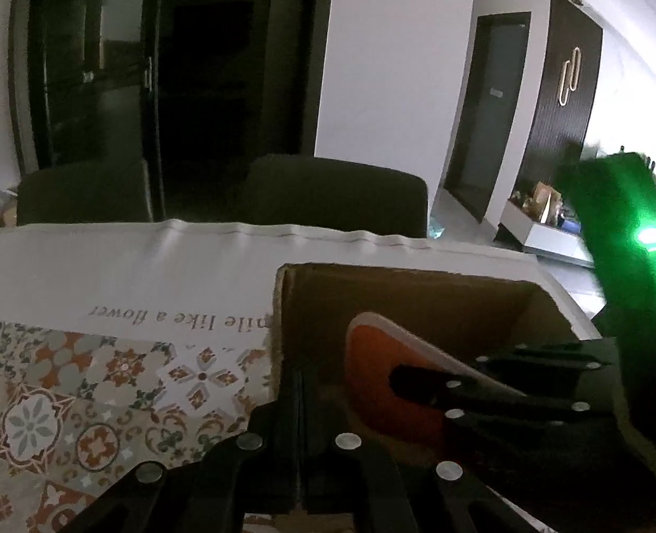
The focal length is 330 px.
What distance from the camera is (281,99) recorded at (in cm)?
131.5

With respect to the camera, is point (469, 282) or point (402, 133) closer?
point (469, 282)

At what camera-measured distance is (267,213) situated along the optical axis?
60.8 cm

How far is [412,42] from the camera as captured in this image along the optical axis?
1.073 meters

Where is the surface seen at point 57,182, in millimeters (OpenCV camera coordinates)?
(-582, -204, 511)

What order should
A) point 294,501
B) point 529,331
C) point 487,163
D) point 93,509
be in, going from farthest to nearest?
point 487,163
point 529,331
point 294,501
point 93,509

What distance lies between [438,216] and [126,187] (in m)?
2.653

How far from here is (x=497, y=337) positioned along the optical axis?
11.22 inches

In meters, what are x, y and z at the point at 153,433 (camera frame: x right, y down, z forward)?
(-0.158, 0.151, 0.237)

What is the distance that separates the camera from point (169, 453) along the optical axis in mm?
226

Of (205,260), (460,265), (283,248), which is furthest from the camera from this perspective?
(460,265)

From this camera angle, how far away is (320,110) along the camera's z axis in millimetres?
1221

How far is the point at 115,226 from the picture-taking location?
52.6cm

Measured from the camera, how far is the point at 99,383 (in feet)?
0.866

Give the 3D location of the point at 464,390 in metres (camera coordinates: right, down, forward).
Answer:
(0.061, 0.052, 0.125)

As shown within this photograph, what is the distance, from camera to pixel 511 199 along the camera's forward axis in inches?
91.36

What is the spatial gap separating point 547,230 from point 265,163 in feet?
7.554

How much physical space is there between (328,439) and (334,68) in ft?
4.387

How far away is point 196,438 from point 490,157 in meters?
3.266

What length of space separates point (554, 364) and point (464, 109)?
12.042 ft

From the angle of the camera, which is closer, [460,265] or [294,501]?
[294,501]

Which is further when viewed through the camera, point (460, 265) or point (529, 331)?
point (460, 265)

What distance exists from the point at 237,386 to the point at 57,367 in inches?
8.74
